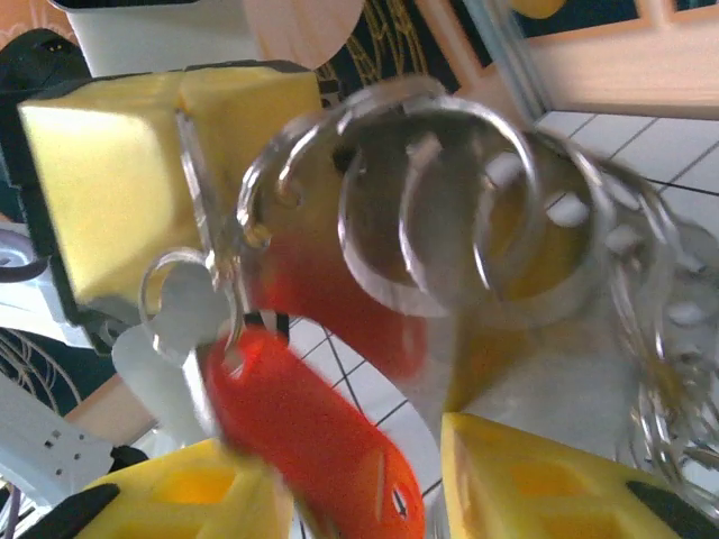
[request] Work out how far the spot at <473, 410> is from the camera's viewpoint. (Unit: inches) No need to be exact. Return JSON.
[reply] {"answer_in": 4}
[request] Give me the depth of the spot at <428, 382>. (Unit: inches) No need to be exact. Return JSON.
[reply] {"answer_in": 3}
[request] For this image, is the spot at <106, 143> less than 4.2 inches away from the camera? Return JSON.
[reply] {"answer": true}
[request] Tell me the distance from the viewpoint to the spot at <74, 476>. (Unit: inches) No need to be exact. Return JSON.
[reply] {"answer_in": 16}
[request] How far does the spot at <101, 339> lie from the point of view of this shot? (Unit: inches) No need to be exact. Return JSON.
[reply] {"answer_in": 9}
